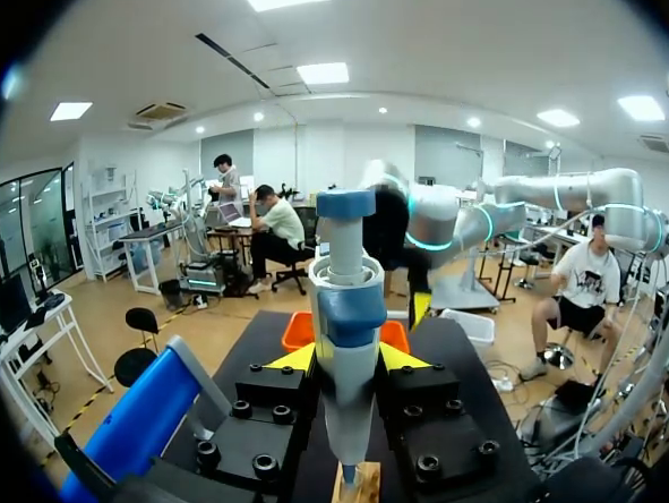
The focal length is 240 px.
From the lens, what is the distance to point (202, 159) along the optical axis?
5323 mm

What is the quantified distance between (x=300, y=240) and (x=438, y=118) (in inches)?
146.08

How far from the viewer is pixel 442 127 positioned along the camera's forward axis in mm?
4572

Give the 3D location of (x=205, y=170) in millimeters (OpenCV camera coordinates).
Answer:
(-3391, -2116, 5392)

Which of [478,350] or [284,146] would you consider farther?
[284,146]

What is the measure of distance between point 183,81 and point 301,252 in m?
2.65

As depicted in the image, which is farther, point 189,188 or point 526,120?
point 526,120

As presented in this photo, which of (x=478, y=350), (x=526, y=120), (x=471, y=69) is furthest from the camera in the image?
(x=526, y=120)

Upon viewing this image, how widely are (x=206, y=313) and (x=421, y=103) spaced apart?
13.622 ft

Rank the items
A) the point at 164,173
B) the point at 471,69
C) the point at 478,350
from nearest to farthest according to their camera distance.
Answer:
the point at 478,350, the point at 471,69, the point at 164,173

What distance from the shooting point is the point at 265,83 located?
103.48 inches

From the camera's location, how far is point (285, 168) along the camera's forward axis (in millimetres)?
5230

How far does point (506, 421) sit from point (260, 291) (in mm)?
2575

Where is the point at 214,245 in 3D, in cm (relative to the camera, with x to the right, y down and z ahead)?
(-212.6, -11.4, 388.6)

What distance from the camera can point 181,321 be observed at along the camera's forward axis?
6.374 feet

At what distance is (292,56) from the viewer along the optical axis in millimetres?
1945

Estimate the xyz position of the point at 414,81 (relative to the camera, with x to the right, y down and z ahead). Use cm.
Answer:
(106.4, -233.6, 253.9)

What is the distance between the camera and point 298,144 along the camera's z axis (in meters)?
5.06

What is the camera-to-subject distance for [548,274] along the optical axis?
277.8 centimetres

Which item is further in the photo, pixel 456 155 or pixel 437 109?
pixel 456 155

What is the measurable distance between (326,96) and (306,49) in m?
1.38

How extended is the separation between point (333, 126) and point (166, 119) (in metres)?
3.39

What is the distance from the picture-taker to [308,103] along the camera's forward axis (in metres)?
3.46
